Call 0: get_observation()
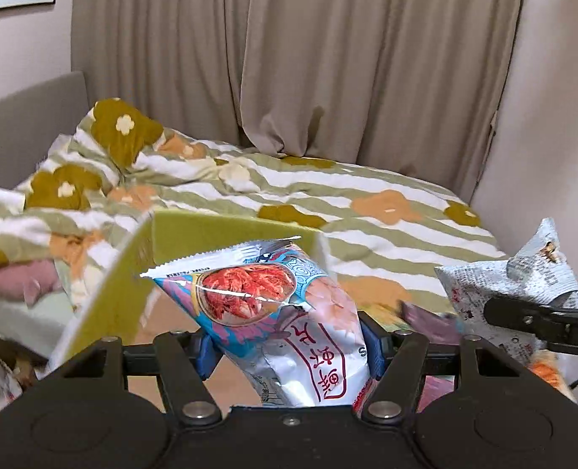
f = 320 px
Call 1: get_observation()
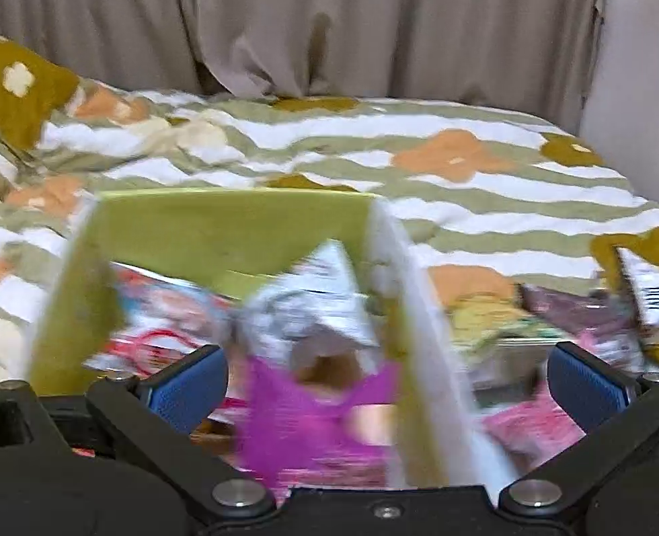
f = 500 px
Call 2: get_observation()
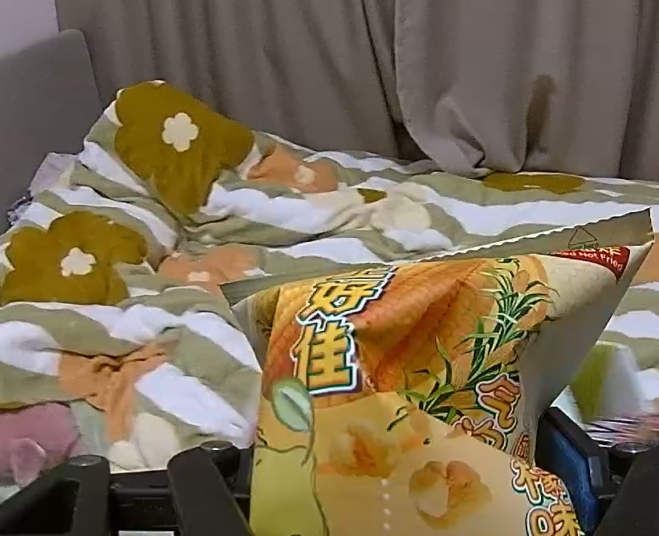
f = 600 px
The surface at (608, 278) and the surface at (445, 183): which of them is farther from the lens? the surface at (445, 183)
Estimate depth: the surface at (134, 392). 76.5 centimeters
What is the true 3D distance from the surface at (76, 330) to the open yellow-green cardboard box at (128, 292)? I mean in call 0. 11.4 centimeters
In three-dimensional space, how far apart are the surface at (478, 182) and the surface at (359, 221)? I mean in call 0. 88.6 centimeters
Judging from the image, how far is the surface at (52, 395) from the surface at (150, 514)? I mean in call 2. 75.1 centimeters
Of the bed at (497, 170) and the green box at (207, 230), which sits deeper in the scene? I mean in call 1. the bed
